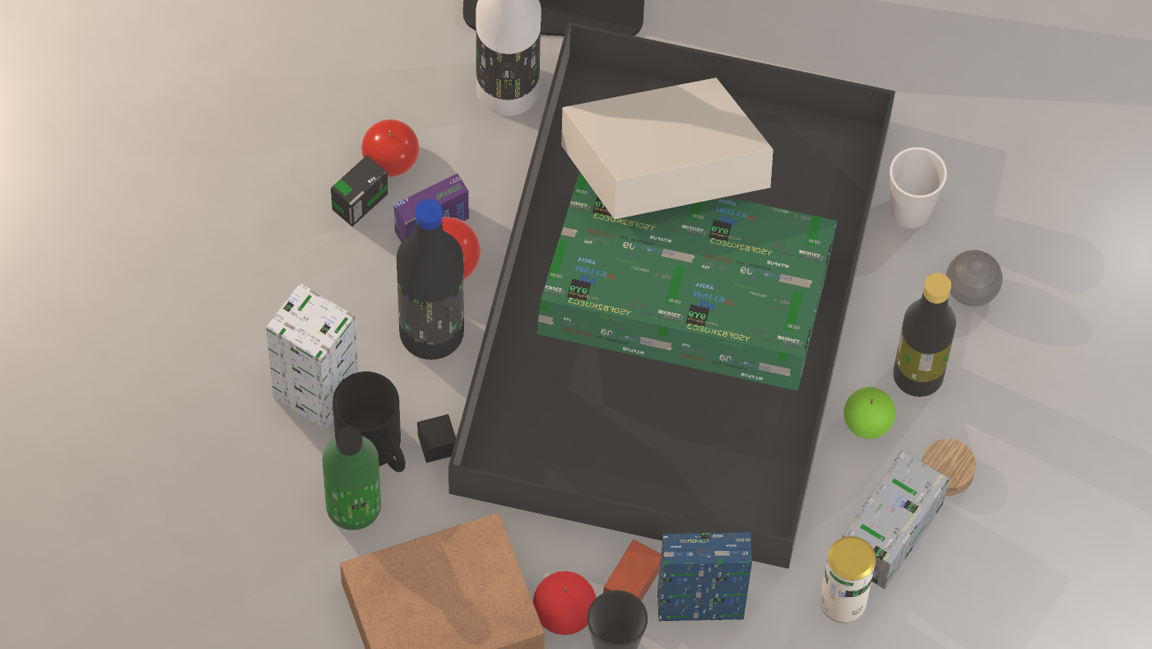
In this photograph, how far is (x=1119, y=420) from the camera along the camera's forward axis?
4.875 meters

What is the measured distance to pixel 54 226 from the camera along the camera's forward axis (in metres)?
4.958

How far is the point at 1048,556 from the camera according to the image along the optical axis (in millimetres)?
4797

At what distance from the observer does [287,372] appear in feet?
15.654

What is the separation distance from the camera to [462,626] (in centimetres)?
467.9

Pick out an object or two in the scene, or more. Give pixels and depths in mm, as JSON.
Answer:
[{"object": "ball", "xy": [974, 277], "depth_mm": 4882}, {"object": "bottle", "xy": [926, 339], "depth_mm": 4754}]

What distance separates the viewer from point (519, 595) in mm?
4697

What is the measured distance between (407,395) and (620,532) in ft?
0.983

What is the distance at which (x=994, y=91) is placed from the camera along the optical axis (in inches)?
199.41

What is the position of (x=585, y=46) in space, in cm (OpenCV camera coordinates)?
(1.1, -33.5, 504.3)

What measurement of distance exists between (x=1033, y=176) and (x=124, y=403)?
111.7 centimetres

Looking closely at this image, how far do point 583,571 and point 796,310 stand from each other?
0.386 m

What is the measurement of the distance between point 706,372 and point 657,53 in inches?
16.00

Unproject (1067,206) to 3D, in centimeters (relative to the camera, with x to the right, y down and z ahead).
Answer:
(58.7, -14.1, 499.8)

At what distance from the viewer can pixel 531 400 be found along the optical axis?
486.7 cm
